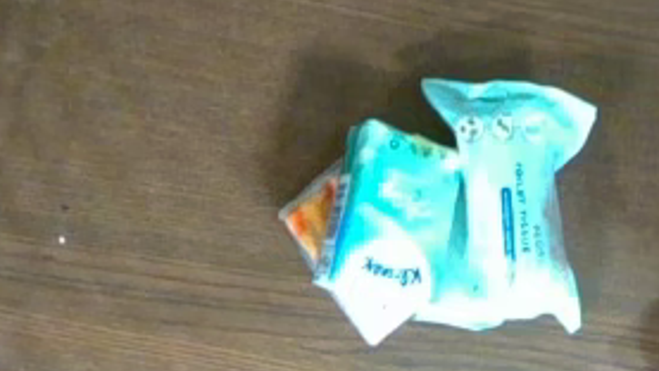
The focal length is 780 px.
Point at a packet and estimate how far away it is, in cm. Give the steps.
Pixel: (522, 124)
Edges: (497, 318), (511, 83)
Apparent size = √((511 − 497)² + (318 − 83)²) = 235 px
Actual size ≈ 10.8 cm
Depth = focal length × actual size ÷ apparent size = 780 × 10.8 ÷ 235 = 35.8 cm
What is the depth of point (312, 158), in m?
0.390
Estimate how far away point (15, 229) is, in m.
0.384
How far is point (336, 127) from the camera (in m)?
0.391
